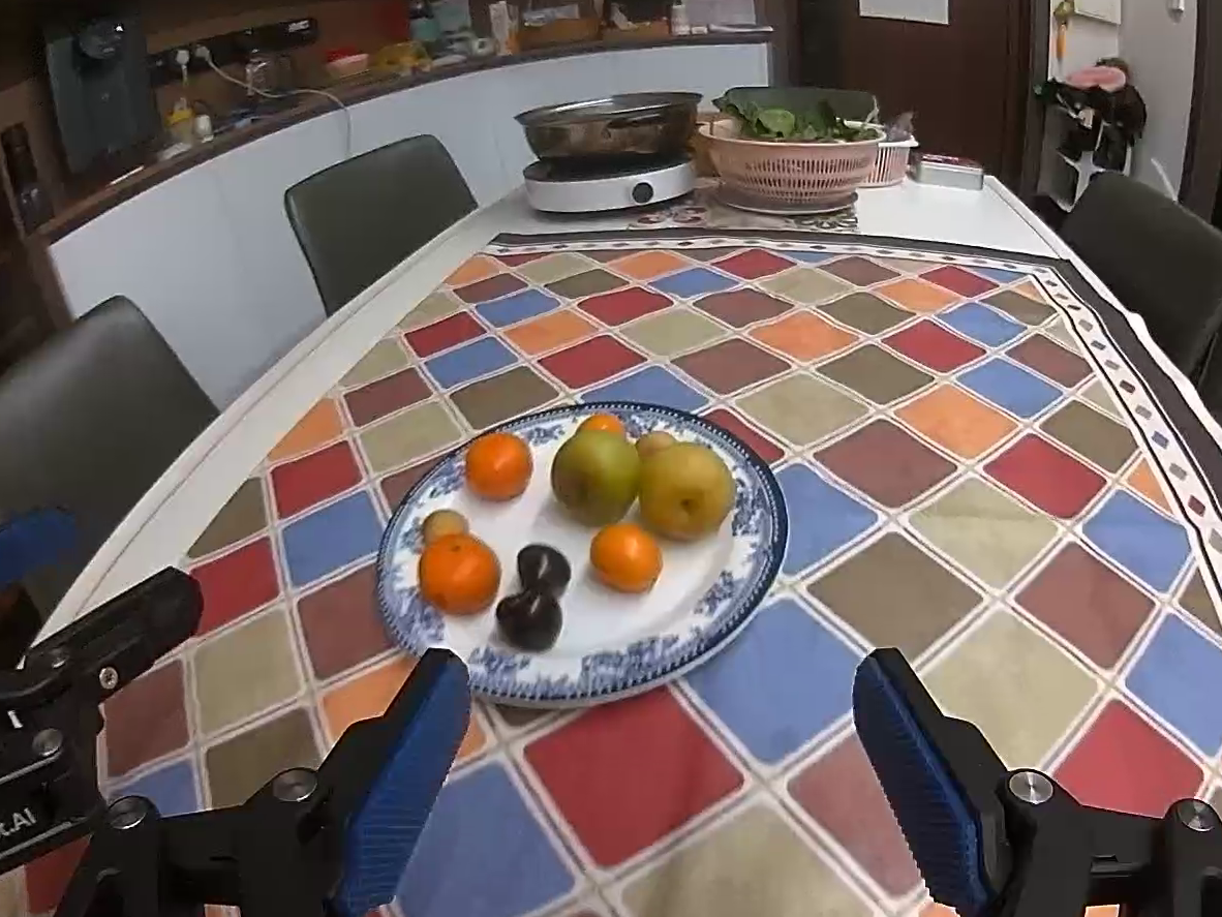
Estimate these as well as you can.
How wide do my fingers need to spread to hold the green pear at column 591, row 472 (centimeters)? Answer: Around 4.8 centimeters.
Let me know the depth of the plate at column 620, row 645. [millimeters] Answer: Around 277 millimeters.
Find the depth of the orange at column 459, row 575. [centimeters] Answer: Around 28.7 centimeters.
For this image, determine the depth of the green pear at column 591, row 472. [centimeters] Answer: Around 32.0 centimeters.
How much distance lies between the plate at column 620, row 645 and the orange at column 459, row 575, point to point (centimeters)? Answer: Around 8.3 centimeters.
